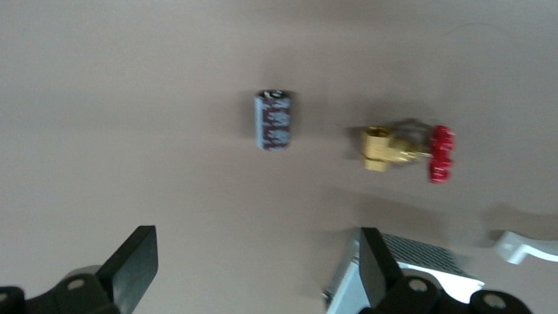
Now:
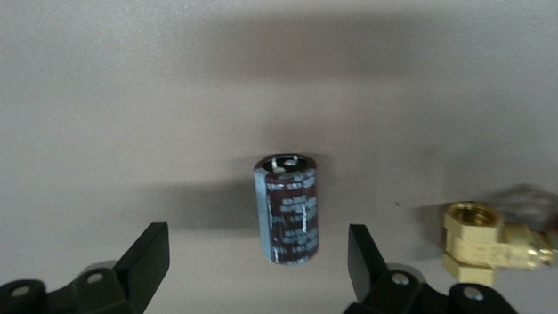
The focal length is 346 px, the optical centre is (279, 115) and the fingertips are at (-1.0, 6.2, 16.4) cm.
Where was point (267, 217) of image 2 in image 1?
[260, 122]
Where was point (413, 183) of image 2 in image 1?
[348, 113]
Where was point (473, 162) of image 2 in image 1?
[383, 103]
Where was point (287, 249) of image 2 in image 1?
[270, 141]
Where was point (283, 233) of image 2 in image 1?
[268, 131]
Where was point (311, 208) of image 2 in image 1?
[286, 119]
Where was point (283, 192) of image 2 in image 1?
[270, 108]
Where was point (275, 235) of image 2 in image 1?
[263, 132]
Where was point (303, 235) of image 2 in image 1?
[280, 134]
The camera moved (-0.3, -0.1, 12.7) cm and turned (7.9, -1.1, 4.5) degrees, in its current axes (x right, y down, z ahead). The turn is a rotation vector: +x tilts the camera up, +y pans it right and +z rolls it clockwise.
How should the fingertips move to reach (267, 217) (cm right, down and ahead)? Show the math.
Match in image 1: (260, 122)
Lens distortion: small
Without the rotation = (260, 122) rotated by (-7.9, 1.1, -4.5) degrees = (269, 171)
Disparity in y = 171 - 217 = -46 px
Pixels from centre = 171 - 115 = 56 px
Depth = (focal length × move down - pixels from centre × move ahead) / disparity = (346 × (-0.1) - 56 × 12.7) / (-46) = (-34.6 - 711.2) / (-46) = -745.8 / (-46) = 16.2 cm
Right of the camera = (x - centre x) × depth / focal length = (267 - 279) × 16.2 / 346 = -0.6 cm
Down from the camera = (y - centre y) × depth / focal length = (217 - 115) × 16.2 / 346 = 4.8 cm
Offset = (right, down, depth) - fingertips = (-0.6, 4.8, 16.2) - (-1.0, 6.2, 16.4) = (0.4, -1.4, -0.2) cm
Between the fingers? maybe
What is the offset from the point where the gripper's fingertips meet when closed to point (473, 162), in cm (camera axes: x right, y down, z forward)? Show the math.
Match in image 1: (383, 103)
Lens distortion: small
Without the rotation = (383, 103) rotated by (-7.9, 1.1, -4.5) degrees = (391, 142)
Disparity in x = 391 - 473 = -82 px
Pixels from centre = 391 - 279 = 112 px
Depth = (focal length × move right - pixels from centre × move ahead) / disparity = (346 × (-0.3) - 112 × 12.7) / (-82) = (-103.8 - 1422.4) / (-82) = -1526.2 / (-82) = 18.6 cm
Right of the camera = (x - centre x) × depth / focal length = (473 - 279) × 18.6 / 346 = 10.4 cm
Down from the camera = (y - centre y) × depth / focal length = (162 - 115) × 18.6 / 346 = 2.5 cm
Offset = (right, down, depth) - fingertips = (10.4, 2.5, 18.6) - (-1.0, 6.2, 16.4) = (11.4, -3.7, 2.2) cm
Between the fingers? no
